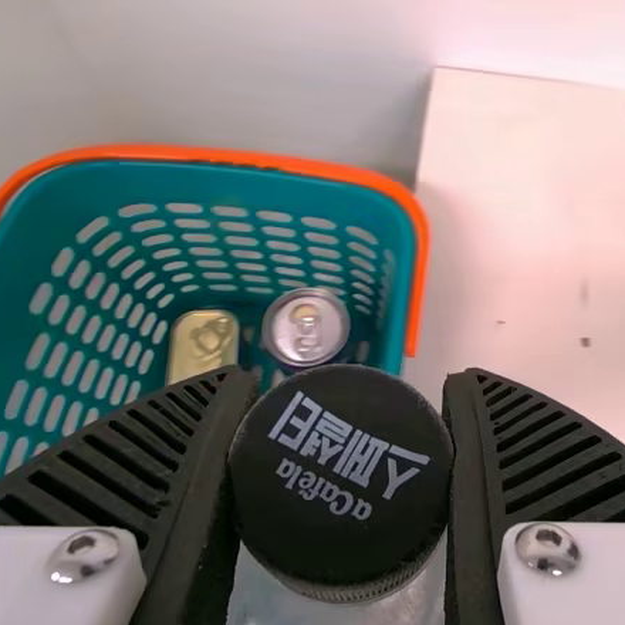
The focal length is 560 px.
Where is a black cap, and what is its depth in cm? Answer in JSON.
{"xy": [343, 450], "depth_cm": 9.4}
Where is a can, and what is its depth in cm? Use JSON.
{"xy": [203, 334], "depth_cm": 46.9}
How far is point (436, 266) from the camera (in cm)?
38.9
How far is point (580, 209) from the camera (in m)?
0.404
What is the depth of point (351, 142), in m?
0.541
